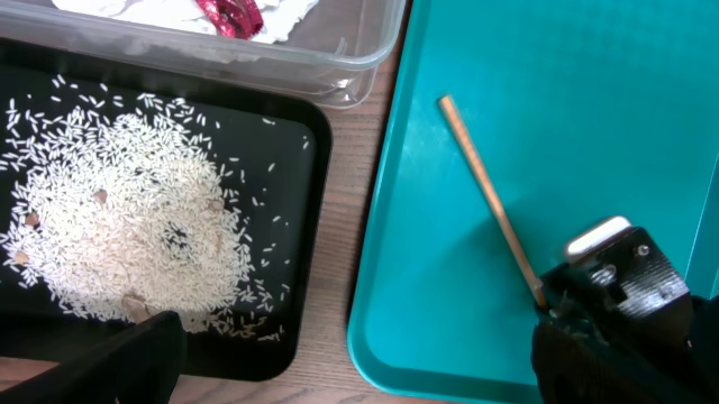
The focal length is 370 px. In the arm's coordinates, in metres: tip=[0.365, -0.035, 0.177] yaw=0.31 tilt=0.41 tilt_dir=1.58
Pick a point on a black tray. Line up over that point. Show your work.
Black tray: at (46, 336)
Where the gripper would land: (327, 231)
Gap right in the picture ≈ -0.193 m
Gap up in the picture ≈ -0.072 m
Picture right, in the arm's axes = (cos(yaw), sin(yaw)) = (cos(0.31), sin(0.31)) = (0.952, 0.305)
Picture up, in the arm's axes = (-sin(yaw), cos(yaw)) = (-0.305, 0.952)
Move = gap right · picture right + gap up · picture up = -0.193 · (0.952, 0.305) + (-0.072) · (-0.305, 0.952) = (-0.162, -0.127) m
Target = tip + move = (0.365, -0.035) + (-0.162, -0.127) = (0.203, -0.162) m
Distance to move = √((-0.162)² + (-0.127)²) = 0.206 m
Lined up before the move (within 0.02 m)? 0.206 ≥ 0.02, so no
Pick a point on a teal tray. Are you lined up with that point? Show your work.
Teal tray: at (580, 77)
Where the gripper would land: (327, 231)
Gap right in the picture ≈ 0.201 m
Gap up in the picture ≈ 0.123 m
Picture right, in the arm's axes = (cos(yaw), sin(yaw)) = (cos(0.31), sin(0.31)) = (0.952, 0.305)
Picture up, in the arm's axes = (-sin(yaw), cos(yaw)) = (-0.305, 0.952)
Move = gap right · picture right + gap up · picture up = 0.201 · (0.952, 0.305) + 0.123 · (-0.305, 0.952) = (0.154, 0.178) m
Target = tip + move = (0.365, -0.035) + (0.154, 0.178) = (0.519, 0.143) m
Distance to move = √(0.154² + 0.178²) = 0.235 m
Lined up (within 0.02 m)? 0.235 ≥ 0.02, so no
